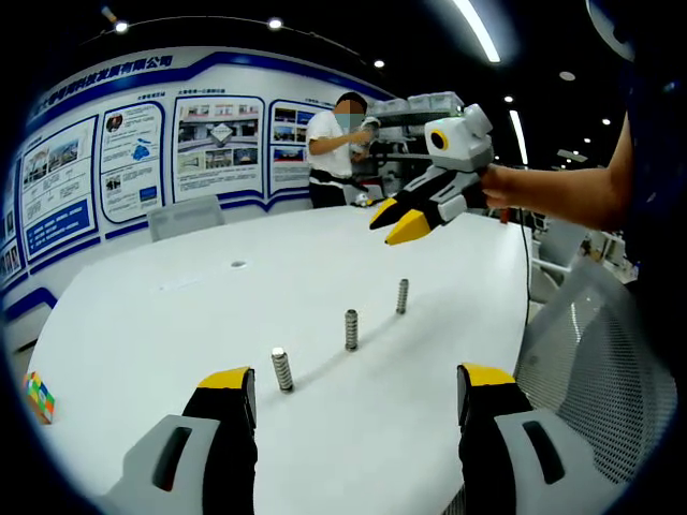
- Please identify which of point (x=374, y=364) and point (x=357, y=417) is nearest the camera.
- point (x=357, y=417)
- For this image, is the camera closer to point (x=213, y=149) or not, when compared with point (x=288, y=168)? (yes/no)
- yes
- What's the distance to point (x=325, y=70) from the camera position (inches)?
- 83.3 in
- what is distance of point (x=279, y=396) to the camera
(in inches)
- 8.0 in
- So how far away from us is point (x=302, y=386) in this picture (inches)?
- 8.6 in
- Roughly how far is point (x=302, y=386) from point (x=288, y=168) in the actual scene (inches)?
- 101.0 in
